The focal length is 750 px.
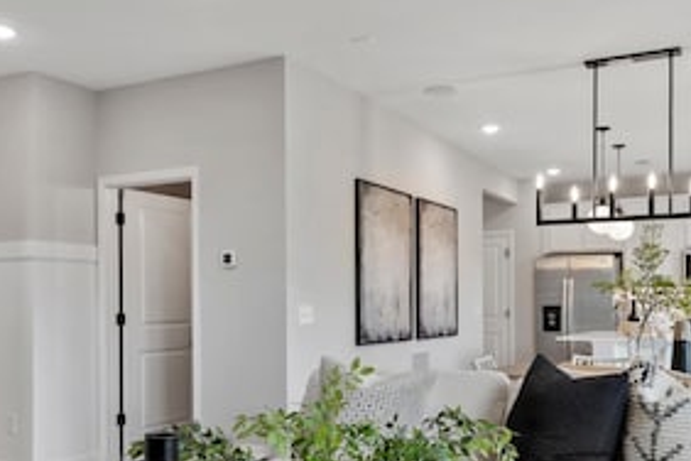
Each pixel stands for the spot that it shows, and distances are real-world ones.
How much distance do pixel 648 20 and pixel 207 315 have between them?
3077 mm

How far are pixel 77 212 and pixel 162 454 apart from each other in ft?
15.0

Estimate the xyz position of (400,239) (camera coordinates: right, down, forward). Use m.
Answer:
(0.43, 0.09, 5.80)

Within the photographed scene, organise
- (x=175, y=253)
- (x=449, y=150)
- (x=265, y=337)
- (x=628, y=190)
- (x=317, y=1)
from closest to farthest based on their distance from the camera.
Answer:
(x=317, y=1), (x=265, y=337), (x=175, y=253), (x=449, y=150), (x=628, y=190)

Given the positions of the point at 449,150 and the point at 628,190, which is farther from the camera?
the point at 628,190

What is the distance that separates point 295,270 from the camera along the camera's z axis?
15.2ft

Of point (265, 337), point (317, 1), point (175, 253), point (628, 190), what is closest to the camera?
point (317, 1)

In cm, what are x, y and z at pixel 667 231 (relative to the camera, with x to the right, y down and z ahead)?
(353, 3, 815)

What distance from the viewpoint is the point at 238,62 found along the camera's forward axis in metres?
4.84

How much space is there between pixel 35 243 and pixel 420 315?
9.35 ft

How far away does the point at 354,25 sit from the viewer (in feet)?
13.7

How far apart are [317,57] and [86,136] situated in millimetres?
1807

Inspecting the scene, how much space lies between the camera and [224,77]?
16.2 feet

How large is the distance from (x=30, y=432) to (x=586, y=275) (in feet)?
19.3

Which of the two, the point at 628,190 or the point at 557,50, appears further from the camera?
the point at 628,190

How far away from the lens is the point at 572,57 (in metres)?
4.65

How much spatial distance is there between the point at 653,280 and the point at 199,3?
279 cm

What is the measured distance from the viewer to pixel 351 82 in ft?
17.0

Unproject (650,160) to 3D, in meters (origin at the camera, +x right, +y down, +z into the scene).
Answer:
(3.12, -0.69, 7.68)

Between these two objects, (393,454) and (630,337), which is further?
(630,337)

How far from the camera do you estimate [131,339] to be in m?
5.45

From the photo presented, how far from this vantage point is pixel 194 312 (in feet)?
16.0

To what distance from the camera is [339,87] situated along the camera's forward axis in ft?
17.2
